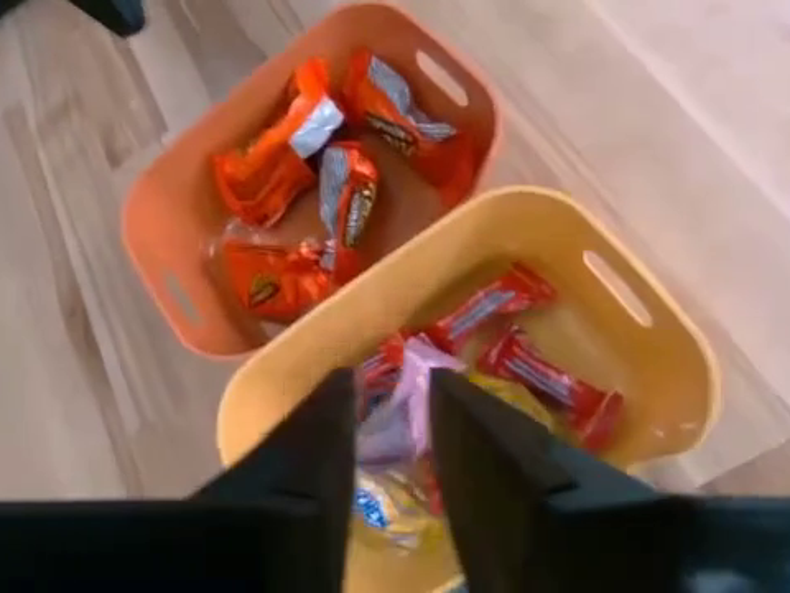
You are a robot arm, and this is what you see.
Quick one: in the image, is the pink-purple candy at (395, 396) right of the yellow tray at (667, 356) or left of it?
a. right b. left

b.

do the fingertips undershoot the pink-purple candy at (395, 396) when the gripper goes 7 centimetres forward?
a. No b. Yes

b.

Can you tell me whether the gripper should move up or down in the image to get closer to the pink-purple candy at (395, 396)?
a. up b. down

b.

